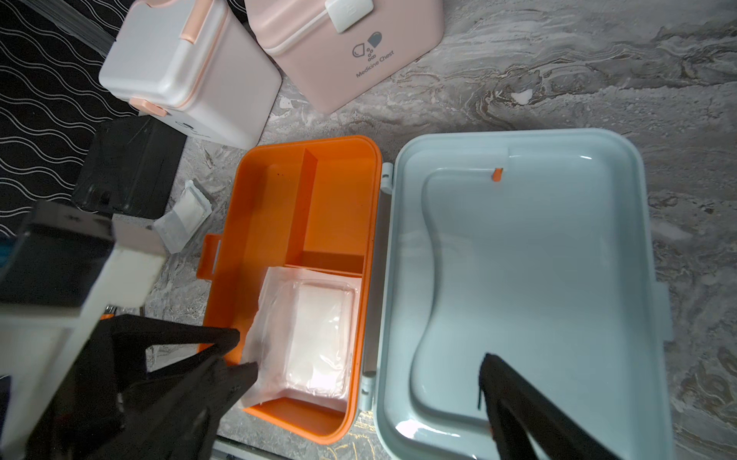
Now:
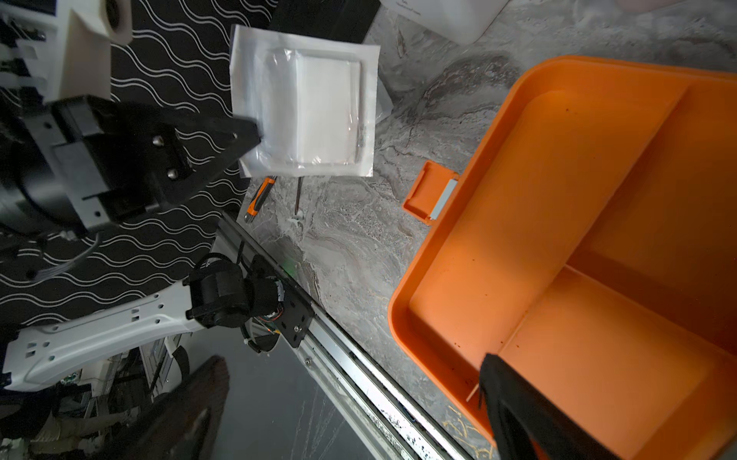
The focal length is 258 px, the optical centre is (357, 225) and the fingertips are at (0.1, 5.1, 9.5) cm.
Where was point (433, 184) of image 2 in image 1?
[212, 249]
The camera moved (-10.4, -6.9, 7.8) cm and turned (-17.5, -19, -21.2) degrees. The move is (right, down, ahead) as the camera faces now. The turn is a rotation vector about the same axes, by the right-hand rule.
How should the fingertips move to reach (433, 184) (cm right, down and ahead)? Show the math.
Match in image 1: (212, 249)
Lens distortion: small
Corrected for the turn = (212, 249) rotated by (17.5, 19, 21.2) degrees = (320, 136)
Disparity in x = 320 − 433 = -113 px
Pixels from centre = 320 − 357 = -37 px
Depth = (focal length × move right − pixels from centre × move ahead) ÷ disparity = (258 × (-10.4) − (-37) × 7.8) ÷ (-113) = (-2683.2 − (-288.6)) ÷ (-113) = -2394.6 ÷ (-113) = 21.2 cm
Right of the camera ≈ 6.3 cm
Down from the camera ≈ -3.2 cm
From the fingertips = (right, down, depth) − fingertips = (6.3, -3.2, 21.2) − (0.1, 5.1, 9.5) = (6.2, -8.3, 11.7) cm
Between the fingers? no
